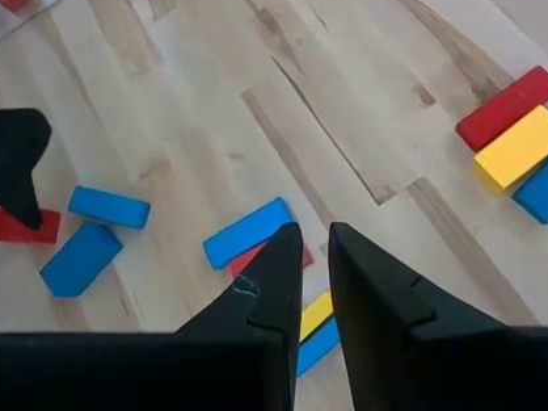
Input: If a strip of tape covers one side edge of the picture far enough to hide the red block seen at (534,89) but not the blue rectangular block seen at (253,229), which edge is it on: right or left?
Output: right
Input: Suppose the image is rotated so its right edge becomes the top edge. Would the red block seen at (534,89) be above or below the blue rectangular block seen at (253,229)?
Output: above
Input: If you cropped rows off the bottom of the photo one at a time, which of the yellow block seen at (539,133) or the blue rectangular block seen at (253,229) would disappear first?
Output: the blue rectangular block
